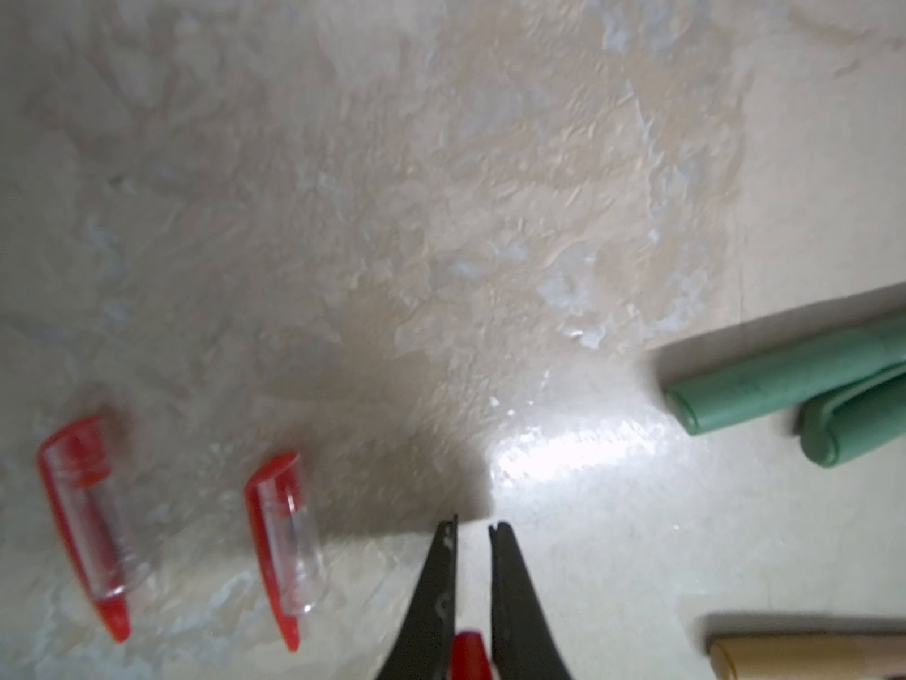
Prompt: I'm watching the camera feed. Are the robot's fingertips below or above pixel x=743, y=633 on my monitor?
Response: Above.

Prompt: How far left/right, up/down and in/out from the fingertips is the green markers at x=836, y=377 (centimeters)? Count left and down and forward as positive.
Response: (-9.4, -3.3, 2.0)

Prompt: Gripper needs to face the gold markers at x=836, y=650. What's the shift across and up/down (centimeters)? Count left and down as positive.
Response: (-12.9, 6.8)

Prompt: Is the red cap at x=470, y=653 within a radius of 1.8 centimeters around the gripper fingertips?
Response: No.

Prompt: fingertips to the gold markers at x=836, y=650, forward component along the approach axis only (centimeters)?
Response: 1.0

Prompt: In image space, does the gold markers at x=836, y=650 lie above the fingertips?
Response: No.

